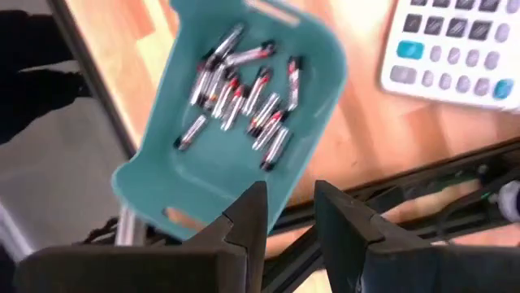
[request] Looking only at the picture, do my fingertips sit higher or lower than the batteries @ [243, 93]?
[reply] lower
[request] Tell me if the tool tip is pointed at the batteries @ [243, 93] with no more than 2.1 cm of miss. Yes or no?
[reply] no
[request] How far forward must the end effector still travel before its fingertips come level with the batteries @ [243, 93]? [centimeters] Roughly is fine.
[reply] around 18 cm
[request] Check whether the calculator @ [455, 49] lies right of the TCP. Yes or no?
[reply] yes
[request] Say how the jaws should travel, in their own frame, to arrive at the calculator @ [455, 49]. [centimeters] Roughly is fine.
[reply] right 15 cm, up 6 cm, forward 15 cm
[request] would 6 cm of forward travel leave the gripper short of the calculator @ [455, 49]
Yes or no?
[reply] yes
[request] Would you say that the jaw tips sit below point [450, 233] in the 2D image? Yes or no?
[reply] no
